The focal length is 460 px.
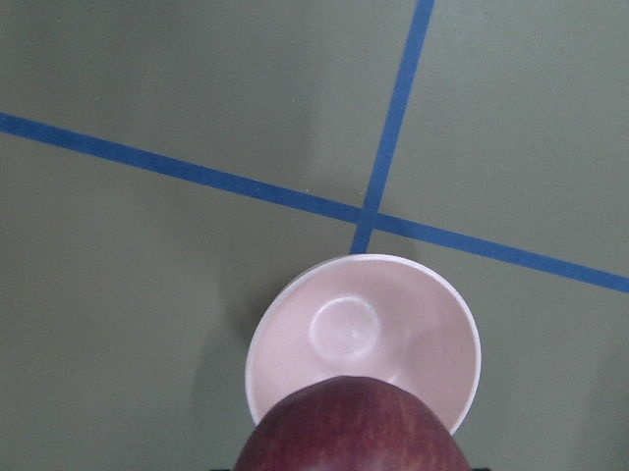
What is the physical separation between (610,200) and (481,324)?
11.6cm

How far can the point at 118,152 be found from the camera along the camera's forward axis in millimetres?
254

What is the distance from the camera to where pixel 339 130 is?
26.7 cm

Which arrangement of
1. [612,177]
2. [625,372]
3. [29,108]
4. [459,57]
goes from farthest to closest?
[625,372] > [612,177] > [459,57] > [29,108]

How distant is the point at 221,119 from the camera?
0.26 m

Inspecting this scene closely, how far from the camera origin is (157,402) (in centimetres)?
28.0

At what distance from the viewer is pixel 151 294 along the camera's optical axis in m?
0.27

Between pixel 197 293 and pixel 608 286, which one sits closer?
pixel 197 293

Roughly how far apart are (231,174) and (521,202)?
18.1 cm

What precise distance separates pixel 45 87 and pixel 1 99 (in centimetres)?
2.4

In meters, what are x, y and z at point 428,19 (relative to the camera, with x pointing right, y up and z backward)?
(0.065, 0.126, -0.263)

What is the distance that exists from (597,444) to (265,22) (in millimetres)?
360

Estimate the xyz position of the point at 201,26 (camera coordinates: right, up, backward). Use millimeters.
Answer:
(-62, 115, -249)

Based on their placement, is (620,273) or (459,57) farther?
(620,273)

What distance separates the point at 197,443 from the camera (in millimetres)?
287

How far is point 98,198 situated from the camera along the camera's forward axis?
0.26m

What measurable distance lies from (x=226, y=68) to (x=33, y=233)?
0.14 metres

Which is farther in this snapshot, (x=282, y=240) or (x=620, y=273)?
(x=620, y=273)

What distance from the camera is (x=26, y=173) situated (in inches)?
9.91

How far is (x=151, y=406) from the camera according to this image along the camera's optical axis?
280 mm

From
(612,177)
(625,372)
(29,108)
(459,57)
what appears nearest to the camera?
(29,108)

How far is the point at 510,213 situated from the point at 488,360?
0.323 feet

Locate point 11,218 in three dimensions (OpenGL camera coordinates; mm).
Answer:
(-170, 11, -254)
